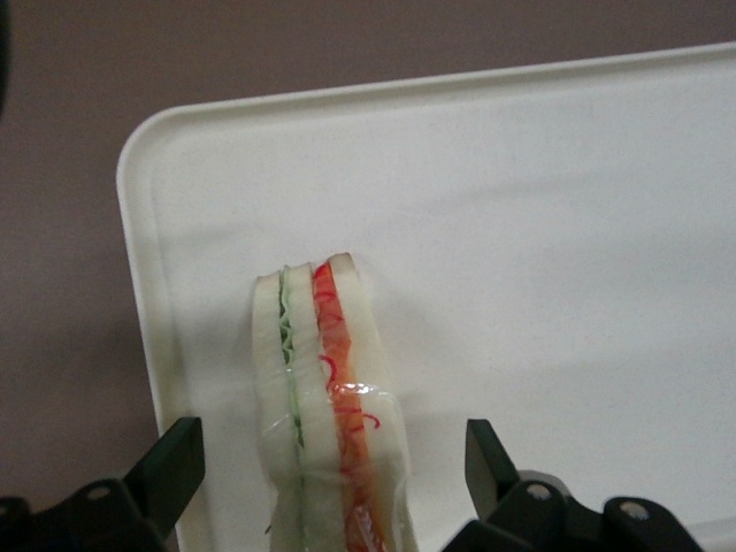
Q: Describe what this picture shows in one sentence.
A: A wrapped sandwich with green and orange-red fillings lies on a pale tray on a brownish surface, with two black gripper jaws at the bottom edge.
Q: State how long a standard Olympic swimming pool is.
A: A standard Olympic swimming pool is 50 metres long.
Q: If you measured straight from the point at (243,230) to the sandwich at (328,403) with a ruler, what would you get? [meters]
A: 0.098 m
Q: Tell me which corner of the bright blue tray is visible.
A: The tray is off-white rather than bright blue, and its top-left corner is visible.
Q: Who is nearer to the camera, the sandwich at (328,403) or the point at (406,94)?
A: the sandwich at (328,403)
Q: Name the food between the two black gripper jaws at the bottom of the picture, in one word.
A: Sandwich
